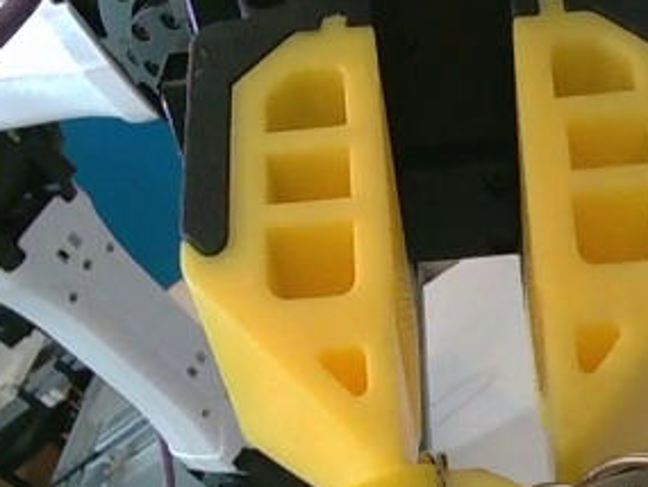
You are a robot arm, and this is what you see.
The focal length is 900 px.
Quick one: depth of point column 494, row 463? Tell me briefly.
It's roughly 608 mm from the lens.
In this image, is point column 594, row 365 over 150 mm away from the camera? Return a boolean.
false
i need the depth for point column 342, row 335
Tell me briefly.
Roughly 103 mm from the viewpoint.
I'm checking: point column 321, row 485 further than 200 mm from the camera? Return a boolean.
false
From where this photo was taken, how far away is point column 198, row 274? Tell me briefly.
It's about 110 mm away.
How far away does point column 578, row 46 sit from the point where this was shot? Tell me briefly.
Close to 117 mm.
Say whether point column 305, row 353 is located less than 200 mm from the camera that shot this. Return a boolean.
true
